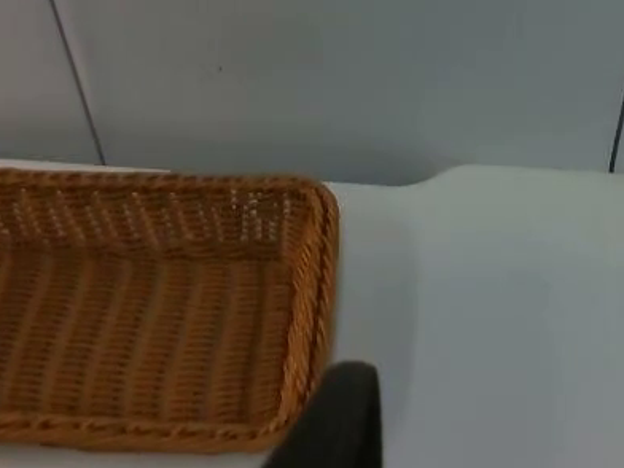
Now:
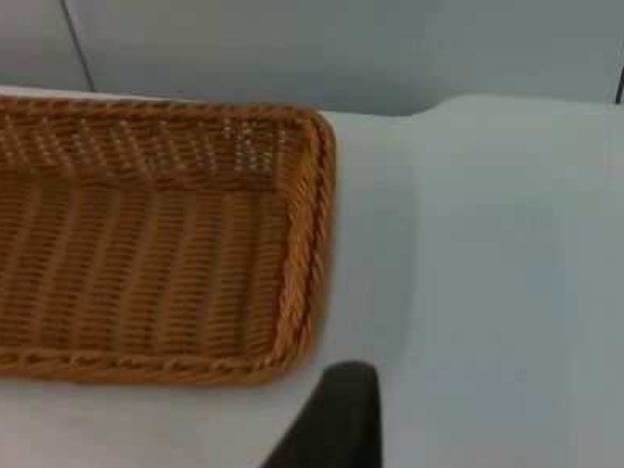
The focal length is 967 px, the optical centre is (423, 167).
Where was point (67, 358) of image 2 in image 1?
[78, 425]
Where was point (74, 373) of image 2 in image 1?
[84, 439]
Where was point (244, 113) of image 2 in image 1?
[250, 184]
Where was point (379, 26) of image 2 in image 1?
[380, 99]
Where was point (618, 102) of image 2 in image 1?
[612, 171]
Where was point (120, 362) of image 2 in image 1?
[129, 428]
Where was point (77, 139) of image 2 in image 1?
[89, 211]
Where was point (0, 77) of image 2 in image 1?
[14, 151]
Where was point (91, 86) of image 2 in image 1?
[102, 160]
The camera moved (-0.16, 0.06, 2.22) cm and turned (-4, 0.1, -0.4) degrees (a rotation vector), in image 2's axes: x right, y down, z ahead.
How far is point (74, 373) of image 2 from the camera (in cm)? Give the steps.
In image 1: (84, 439)
Lens distortion: small
Without the rotation = (84, 439) rotated by (4, -0.1, 0.4) degrees = (86, 365)
Shift in x = 86 - 74 = 12 px
Pixels from centre = 86 - 423 = -337 px
Depth = (focal length × move right - pixels from centre × move ahead) / shift = (967 × (-0.16) - (-337) × 2.22) / 12 = (-154.72 - (-748.14)) / 12 = 593.42 / 12 = 49.5 cm
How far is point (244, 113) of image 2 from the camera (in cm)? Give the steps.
In image 1: (250, 184)
Lens distortion: small
Without the rotation = (250, 184) rotated by (4, -0.1, 0.4) degrees = (248, 115)
Shift in x = 248 - 244 = 4 px, too small to triangulate
Depth by eye ≈ 61.3 cm
